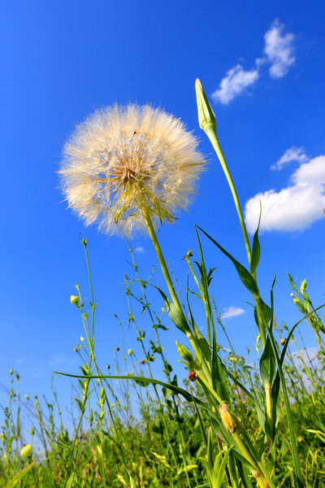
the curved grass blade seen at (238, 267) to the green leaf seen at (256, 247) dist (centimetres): 2.1
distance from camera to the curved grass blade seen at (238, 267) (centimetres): 31.4
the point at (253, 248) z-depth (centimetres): 32.0
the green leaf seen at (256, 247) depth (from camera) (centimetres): 32.0
